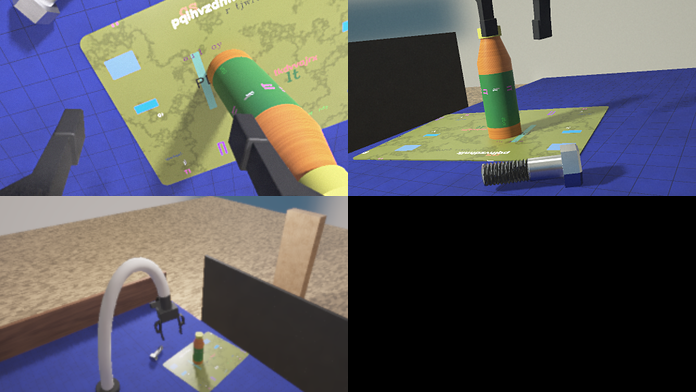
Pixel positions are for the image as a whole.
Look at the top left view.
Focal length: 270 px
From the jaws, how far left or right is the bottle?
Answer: 8.1 cm right
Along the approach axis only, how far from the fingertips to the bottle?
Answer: 3.8 cm
